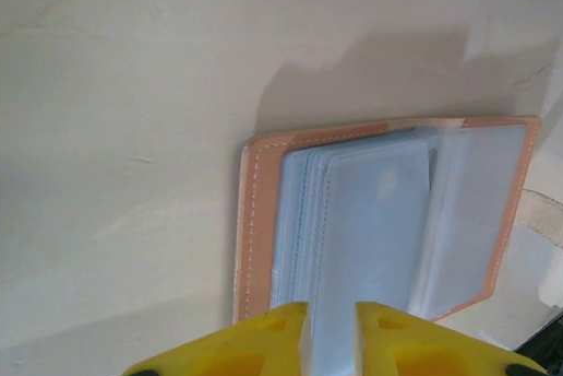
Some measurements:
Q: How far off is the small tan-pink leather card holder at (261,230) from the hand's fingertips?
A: Around 42 mm
